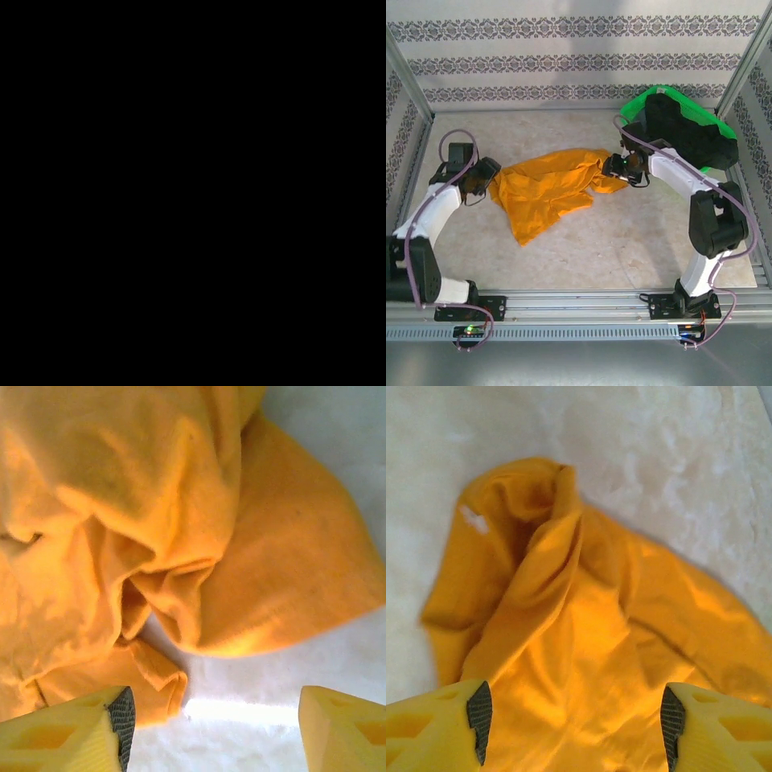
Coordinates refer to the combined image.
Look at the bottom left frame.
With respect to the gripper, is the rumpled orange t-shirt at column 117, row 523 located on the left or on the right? left
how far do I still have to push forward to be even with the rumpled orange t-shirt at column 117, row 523 4.2 centimeters
